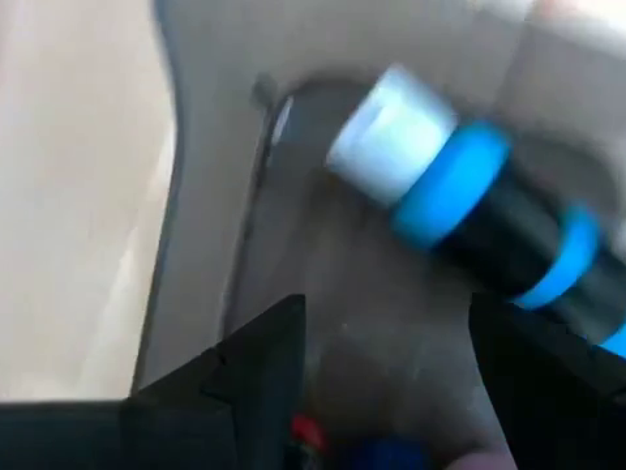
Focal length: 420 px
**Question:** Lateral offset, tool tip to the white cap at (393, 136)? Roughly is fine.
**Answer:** 2 millimetres to the left

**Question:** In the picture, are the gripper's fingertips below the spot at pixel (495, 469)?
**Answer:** no

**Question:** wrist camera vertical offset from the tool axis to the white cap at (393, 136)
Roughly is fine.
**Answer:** 42 millimetres up

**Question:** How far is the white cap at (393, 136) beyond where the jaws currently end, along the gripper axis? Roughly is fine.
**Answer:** roughly 6 millimetres

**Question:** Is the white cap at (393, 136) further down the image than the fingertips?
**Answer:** no

